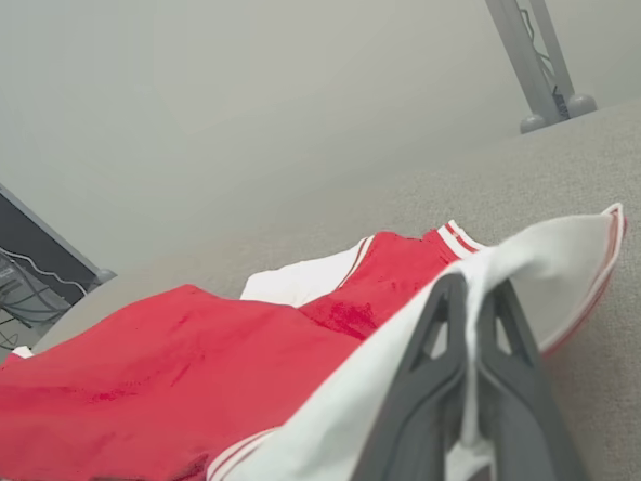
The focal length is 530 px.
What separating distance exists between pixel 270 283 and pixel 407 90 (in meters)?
0.41

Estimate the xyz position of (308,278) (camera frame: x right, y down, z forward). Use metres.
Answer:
(-0.008, 0.030, 0.434)

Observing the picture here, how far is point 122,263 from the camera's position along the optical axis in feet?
3.90

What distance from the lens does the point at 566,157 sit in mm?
374

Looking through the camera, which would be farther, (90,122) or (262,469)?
(90,122)

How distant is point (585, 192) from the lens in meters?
0.33

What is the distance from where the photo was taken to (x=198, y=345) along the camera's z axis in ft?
1.20

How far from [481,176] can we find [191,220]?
0.72m

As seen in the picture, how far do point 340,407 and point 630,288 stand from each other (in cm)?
20.0

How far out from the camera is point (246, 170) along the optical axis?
0.93 m

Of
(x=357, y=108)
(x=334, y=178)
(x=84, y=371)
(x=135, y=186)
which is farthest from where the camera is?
(x=135, y=186)

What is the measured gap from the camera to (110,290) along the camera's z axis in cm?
72.7

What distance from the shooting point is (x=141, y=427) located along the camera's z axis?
29.8cm

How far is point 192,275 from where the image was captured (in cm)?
59.9

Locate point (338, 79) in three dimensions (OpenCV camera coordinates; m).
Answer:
(0.026, -0.229, 0.777)

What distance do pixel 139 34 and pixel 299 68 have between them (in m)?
0.23

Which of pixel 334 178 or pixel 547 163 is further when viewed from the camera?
pixel 334 178

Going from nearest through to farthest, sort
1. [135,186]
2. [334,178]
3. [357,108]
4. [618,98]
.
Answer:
1. [618,98]
2. [357,108]
3. [334,178]
4. [135,186]

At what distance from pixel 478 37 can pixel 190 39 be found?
403mm

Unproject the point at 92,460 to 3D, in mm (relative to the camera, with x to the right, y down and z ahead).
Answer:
(-105, 104, 286)

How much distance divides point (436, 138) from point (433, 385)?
0.75 meters

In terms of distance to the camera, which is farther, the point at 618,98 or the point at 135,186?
the point at 135,186

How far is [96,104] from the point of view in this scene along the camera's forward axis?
3.084ft
